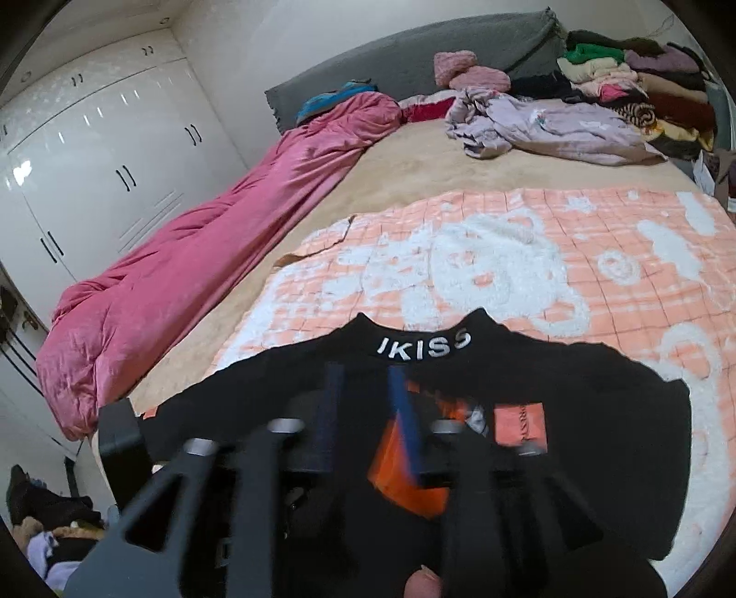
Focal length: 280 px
[request] Estimate the distance between the camera and point x=157, y=399.
[reply] approximately 16.3 in
[request] Along the viewing direction, how far away is point x=261, y=91?
[reply] approximately 71.3 in
[request] Of point x=246, y=89 and point x=327, y=195, is the latter farther from the camera? Yes or no?
[reply] no
[request] Determine the distance from point x=157, y=399 to point x=278, y=471.
[reply] approximately 21.4 in
[request] depth from camera for point x=278, y=471
[reply] approximately 2.3 in
[request] I need to know if point x=146, y=238 is closer than 100 in to the camera. Yes or no?
[reply] yes
[request] Give the depth of point x=276, y=373 relative to the camera.
[reply] approximately 12.5 in
